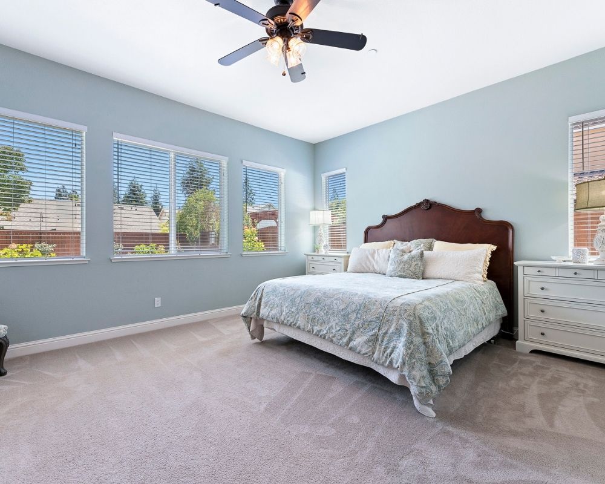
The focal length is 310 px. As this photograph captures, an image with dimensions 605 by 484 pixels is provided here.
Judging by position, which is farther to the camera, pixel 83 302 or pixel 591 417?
pixel 83 302

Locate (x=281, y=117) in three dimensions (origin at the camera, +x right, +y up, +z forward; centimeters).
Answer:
(-29, 173, 431)

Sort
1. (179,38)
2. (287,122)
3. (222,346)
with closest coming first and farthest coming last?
(179,38) < (222,346) < (287,122)

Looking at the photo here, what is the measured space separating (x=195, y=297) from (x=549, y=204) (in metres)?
4.07

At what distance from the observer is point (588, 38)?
2.66 meters

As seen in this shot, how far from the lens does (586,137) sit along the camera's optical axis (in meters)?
2.93

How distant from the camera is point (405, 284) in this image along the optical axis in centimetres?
285

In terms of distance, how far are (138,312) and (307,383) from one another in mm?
2272

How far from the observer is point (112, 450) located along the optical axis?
5.14 feet

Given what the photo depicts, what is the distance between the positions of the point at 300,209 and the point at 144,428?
3.96 metres

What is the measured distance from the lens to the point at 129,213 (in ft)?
11.4

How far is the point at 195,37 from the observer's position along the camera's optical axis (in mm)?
2600

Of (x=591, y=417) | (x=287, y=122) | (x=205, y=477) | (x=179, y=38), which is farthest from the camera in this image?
(x=287, y=122)

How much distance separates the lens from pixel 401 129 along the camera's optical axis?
425 cm

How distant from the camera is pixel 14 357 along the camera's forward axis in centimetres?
275

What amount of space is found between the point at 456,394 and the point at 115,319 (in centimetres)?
331

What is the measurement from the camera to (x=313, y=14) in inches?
92.5

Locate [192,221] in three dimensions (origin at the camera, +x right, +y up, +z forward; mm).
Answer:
(-1417, 269, 4008)

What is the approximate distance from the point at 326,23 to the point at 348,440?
9.52 feet

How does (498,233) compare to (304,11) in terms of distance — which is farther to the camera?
(498,233)

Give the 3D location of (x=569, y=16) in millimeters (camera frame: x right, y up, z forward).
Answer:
(2047, 1735, 2385)

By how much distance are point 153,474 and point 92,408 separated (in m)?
0.84

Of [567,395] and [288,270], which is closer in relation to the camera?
[567,395]
